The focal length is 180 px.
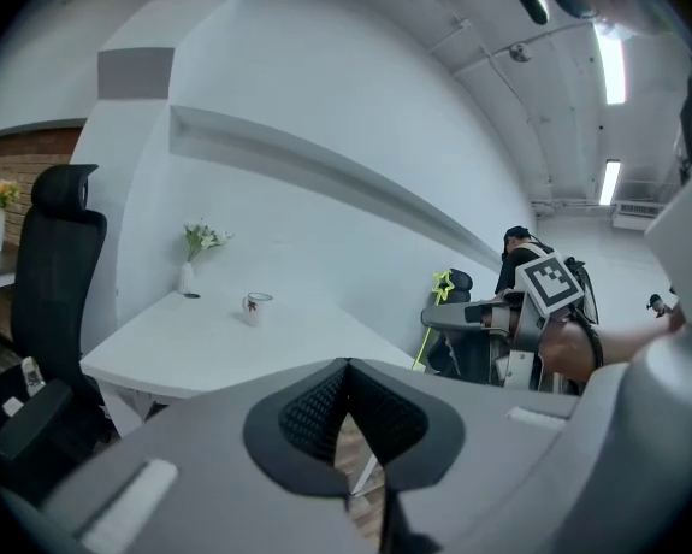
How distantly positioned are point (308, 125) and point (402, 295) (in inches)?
43.82

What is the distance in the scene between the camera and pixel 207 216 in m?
0.64

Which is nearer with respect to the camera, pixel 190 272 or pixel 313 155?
pixel 190 272

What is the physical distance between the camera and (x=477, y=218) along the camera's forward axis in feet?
4.25

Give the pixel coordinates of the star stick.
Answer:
[438,287]

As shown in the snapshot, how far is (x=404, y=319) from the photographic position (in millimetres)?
1266

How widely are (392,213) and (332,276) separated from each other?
54.7 cm

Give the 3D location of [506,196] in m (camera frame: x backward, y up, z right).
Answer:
(-1.649, 0.945, 1.931)

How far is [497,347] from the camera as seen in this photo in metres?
0.18

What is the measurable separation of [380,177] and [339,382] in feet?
3.11

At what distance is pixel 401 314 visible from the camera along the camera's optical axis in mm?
1241

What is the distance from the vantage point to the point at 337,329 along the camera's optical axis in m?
0.69

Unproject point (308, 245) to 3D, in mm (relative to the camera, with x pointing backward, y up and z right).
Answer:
(-870, 156, -183)

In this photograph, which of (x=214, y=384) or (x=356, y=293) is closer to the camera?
(x=214, y=384)

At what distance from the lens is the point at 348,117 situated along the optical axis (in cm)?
68.2

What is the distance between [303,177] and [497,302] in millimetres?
896

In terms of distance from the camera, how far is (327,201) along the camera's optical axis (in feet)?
2.88

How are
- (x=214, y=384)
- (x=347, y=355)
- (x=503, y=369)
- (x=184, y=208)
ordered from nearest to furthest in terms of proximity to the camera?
(x=503, y=369)
(x=214, y=384)
(x=347, y=355)
(x=184, y=208)

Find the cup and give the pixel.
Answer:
[253,307]
